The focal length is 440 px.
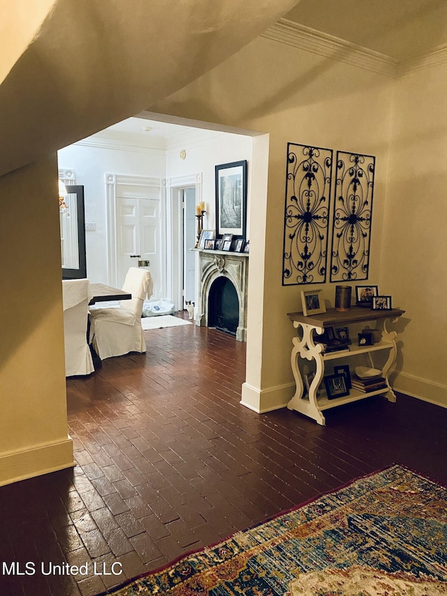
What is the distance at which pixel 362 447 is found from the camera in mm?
2914

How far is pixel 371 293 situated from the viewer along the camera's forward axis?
12.4 feet

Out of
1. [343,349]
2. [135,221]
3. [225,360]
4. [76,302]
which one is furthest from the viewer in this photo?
[135,221]

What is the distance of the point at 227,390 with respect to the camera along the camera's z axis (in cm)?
390

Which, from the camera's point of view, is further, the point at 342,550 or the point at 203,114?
the point at 203,114

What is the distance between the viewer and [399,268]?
152 inches

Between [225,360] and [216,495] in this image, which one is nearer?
[216,495]

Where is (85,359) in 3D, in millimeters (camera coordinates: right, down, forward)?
(-1293, 576, 4164)

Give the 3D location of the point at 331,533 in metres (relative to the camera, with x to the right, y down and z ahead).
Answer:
(0.50, 1.09, 2.06)

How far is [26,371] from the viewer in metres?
2.46

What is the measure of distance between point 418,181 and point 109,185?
483 cm

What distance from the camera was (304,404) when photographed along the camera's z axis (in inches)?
133

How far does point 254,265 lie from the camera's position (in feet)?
11.1

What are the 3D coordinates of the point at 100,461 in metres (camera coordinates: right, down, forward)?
(-0.74, 0.98, 2.67)

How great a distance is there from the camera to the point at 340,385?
11.7 ft

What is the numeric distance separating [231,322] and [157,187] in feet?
9.43

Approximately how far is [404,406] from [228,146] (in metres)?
3.89

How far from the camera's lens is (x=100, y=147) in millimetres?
6863

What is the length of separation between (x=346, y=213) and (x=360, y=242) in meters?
0.30

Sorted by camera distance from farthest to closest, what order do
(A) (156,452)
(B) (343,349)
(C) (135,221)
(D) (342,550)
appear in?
(C) (135,221) > (B) (343,349) > (A) (156,452) > (D) (342,550)

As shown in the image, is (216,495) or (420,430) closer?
(216,495)

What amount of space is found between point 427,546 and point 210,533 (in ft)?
3.23

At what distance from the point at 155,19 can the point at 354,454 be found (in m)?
2.71
